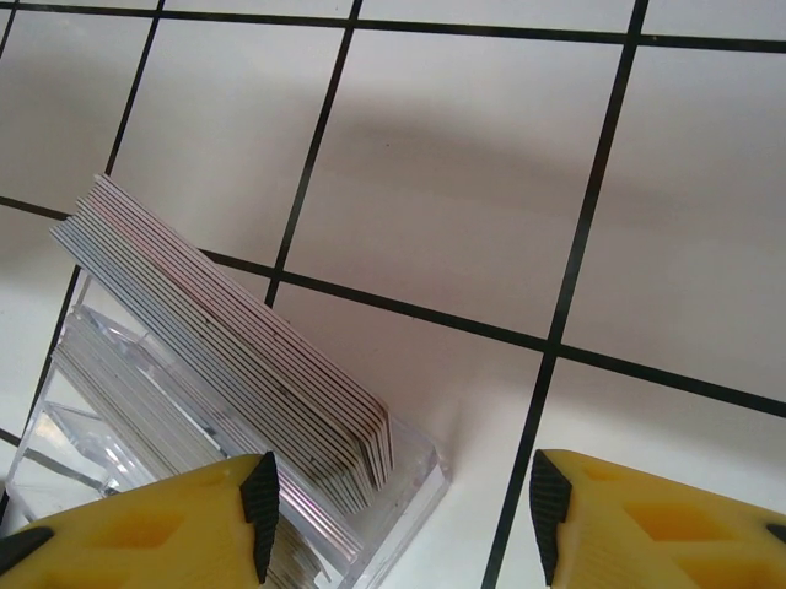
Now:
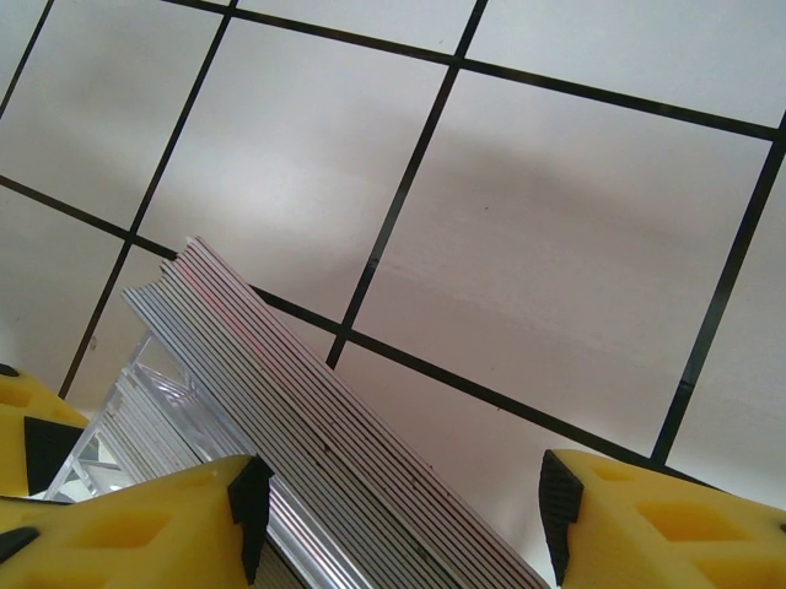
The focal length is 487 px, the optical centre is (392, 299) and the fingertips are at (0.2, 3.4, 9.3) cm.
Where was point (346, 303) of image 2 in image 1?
[276, 251]
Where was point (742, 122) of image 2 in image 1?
[596, 32]
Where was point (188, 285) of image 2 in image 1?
[103, 219]
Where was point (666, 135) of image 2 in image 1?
[532, 59]
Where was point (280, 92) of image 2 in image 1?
[204, 78]
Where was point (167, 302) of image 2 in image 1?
[88, 236]
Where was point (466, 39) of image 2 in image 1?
[357, 4]
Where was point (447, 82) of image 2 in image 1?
[344, 44]
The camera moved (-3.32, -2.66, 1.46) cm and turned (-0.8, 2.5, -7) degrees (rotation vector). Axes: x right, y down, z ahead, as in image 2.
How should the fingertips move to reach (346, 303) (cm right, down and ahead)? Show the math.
Same point in image 1: (276, 251)
Lens distortion: small
Corrected for the turn = (276, 251) rotated by (0.8, -2.5, 7) degrees = (260, 228)
Parallax in x = 260 − 346 = -86 px
Pixels from centre = 260 − 392 = -132 px
Depth = (focal length × move right − pixels from centre × move ahead) / parallax = (487 × (-3.32) − (-132) × 1.46) / (-86) = (-1616.84 − (-192.72)) / (-86) = -1424.12 / (-86) = 16.6 cm
Right of the camera = (x − centre x) × depth / focal length = (346 − 392) × 16.6 / 487 = -1.6 cm
Down from the camera = (y − centre y) × depth / focal length = (303 − 299) × 16.6 / 487 = 0.1 cm
Offset = (right, down, depth) − fingertips = (-1.6, 0.1, 16.6) − (0.2, 3.4, 9.3) = (-1.8, -3.3, 7.3) cm
Between the fingers? no
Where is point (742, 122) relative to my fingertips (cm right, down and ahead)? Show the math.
Same point in image 1: (596, 32)
Lens distortion: small
Corrected for the turn = (596, 32) rotated by (0.8, -2.5, 7) degrees = (604, 54)
Parallax in x = 604 − 742 = -138 px
Pixels from centre = 604 − 392 = 212 px
Depth = (focal length × move right − pixels from centre × move ahead) / parallax = (487 × (-3.32) − 212 × 1.46) / (-138) = (-1616.84 − 309.52) / (-138) = -1926.36 / (-138) = 14.0 cm
Right of the camera ≈ 10.2 cm
Down from the camera ≈ -5.2 cm
Offset = (right, down, depth) − fingertips = (10.2, -5.2, 14.0) − (0.2, 3.4, 9.3) = (10.0, -8.6, 4.7) cm
Between the fingers? no
